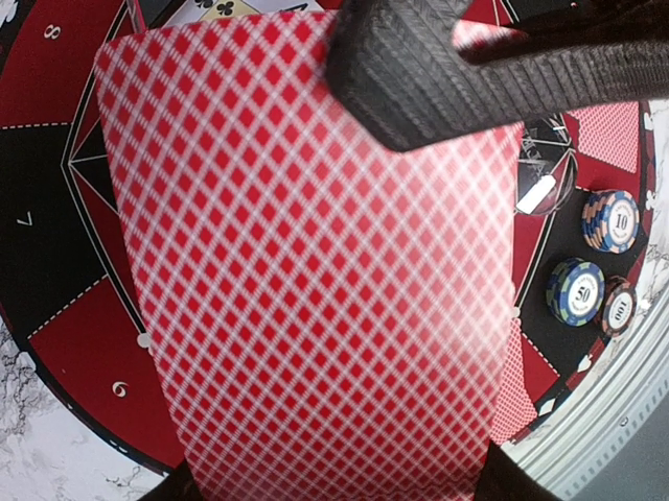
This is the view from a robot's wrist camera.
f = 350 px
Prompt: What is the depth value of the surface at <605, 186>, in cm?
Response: approx. 18.5 cm

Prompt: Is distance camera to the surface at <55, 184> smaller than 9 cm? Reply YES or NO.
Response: NO

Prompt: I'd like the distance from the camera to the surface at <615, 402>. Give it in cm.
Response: approx. 22.9 cm

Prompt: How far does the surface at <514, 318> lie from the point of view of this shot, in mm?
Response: approx. 193 mm

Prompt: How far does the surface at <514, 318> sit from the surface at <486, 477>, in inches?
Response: approx. 5.9 in

